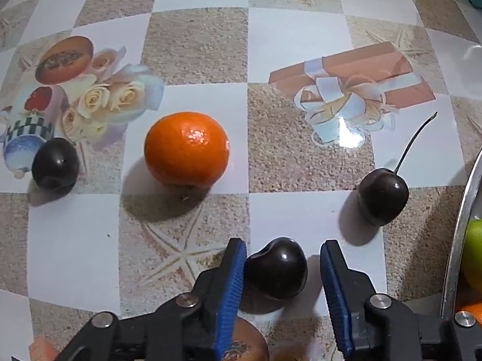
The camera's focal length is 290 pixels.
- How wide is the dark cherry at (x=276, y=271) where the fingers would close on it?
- 2.6 centimeters
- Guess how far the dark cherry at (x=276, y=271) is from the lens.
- 11.0 centimeters
